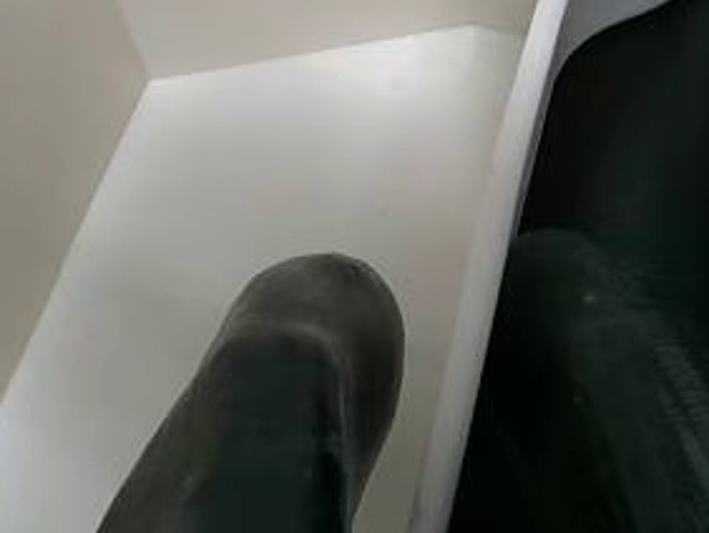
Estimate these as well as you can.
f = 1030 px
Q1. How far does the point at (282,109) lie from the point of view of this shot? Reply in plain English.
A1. It's roughly 15.0 centimetres from the lens.

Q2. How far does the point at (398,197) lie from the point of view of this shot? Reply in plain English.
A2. It's roughly 13.8 centimetres from the lens.

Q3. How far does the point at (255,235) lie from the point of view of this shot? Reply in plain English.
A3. It's roughly 14.1 centimetres from the lens.

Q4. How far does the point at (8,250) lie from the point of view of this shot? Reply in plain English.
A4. It's roughly 13.1 centimetres from the lens.

